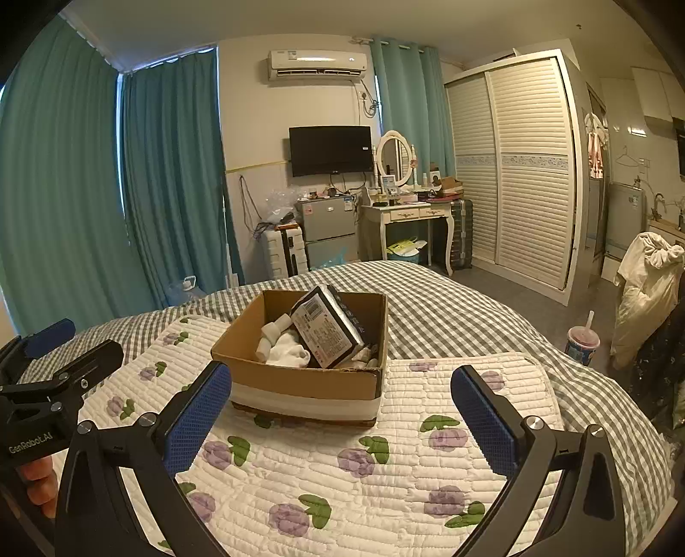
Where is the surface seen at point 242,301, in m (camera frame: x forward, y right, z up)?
(0.621, -0.243, -0.035)

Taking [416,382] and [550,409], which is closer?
[550,409]

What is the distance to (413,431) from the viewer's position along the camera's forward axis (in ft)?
0.96

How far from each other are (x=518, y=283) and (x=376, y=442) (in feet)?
7.70

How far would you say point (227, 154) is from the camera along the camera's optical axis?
6.083 ft

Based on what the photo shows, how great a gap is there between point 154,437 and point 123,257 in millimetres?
2197

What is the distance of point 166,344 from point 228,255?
1755 mm

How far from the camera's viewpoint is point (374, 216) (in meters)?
2.08

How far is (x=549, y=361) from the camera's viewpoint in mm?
323

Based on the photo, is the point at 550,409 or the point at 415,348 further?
the point at 415,348

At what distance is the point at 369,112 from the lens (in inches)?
81.66

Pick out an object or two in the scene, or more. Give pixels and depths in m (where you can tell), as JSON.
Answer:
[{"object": "straw", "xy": [590, 319]}, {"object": "white printed label", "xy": [327, 327], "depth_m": 0.380}]

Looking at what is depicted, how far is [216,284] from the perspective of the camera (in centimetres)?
217.3

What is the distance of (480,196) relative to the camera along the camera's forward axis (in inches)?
88.68

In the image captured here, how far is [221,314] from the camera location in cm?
56.5

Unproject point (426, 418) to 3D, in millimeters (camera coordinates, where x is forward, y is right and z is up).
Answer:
(308, 113, -174)

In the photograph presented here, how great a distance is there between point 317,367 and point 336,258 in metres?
1.70

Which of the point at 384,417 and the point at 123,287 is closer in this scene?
the point at 384,417
